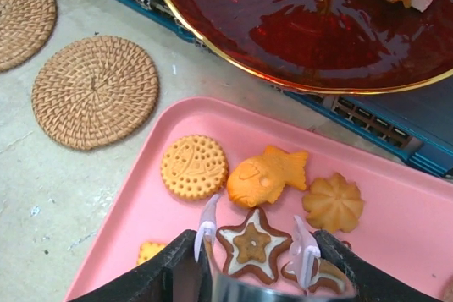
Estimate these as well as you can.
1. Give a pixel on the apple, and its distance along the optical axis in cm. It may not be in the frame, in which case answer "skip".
skip
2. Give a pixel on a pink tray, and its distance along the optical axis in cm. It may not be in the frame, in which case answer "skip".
column 436, row 236, 25 centimetres
